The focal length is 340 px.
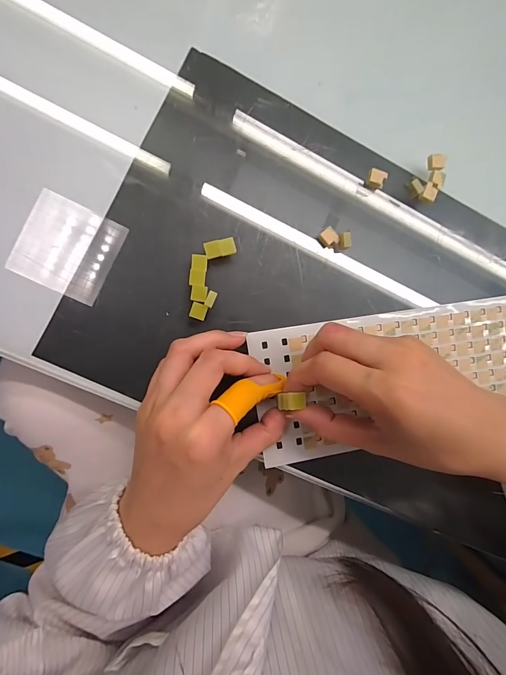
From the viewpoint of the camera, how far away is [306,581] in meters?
0.25

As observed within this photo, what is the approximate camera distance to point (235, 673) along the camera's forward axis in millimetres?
185

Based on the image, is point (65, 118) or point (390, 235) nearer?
point (65, 118)

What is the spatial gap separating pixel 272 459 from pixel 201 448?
0.261 ft

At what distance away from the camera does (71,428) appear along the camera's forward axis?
0.26 meters

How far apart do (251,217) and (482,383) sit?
0.71 metres

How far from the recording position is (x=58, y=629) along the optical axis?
10.19 inches

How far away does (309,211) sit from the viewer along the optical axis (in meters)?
1.06

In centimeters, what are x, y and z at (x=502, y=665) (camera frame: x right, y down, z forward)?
(15.2, 19.9, 20.7)

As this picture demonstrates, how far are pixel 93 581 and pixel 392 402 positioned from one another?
0.21 m

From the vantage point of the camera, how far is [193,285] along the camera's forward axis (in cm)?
22.7

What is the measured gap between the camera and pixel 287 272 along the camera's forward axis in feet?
0.80

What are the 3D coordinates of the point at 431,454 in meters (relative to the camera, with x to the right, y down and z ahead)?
(0.095, 0.062, 0.181)

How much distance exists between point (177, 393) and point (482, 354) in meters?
0.23

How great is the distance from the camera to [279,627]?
0.23 metres

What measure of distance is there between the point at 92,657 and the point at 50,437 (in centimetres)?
15.8

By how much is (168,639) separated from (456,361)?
28.3 cm

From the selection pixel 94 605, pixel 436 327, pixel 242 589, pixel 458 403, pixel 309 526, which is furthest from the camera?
pixel 309 526

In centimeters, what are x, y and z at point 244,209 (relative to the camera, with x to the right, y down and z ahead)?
(-2.1, -32.5, 86.3)

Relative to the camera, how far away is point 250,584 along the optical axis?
23.8 centimetres

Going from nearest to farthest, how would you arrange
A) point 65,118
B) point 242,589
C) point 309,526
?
point 242,589 < point 309,526 < point 65,118

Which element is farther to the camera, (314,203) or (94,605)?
(314,203)

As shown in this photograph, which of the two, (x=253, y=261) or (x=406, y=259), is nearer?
(x=253, y=261)
